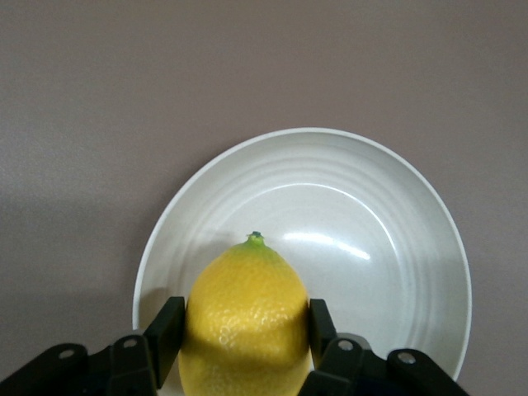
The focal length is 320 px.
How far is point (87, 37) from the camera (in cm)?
18.1
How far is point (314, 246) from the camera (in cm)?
19.5
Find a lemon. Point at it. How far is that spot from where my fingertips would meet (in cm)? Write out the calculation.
Where the fingertips would meet: at (246, 322), depth ≈ 16.4 cm
Lemon: at (246, 322), depth ≈ 12.9 cm
Forward = object depth − fingertip depth = 12.9 − 16.4 = -3.5 cm
Right of the fingertips ≈ 0.2 cm
Down from the fingertips ≈ -1.3 cm
Total distance = √(forward² + right² + down²) = √((-3.5)² + 0.2² + (-1.3)²) = 3.7 cm
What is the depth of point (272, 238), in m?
0.190
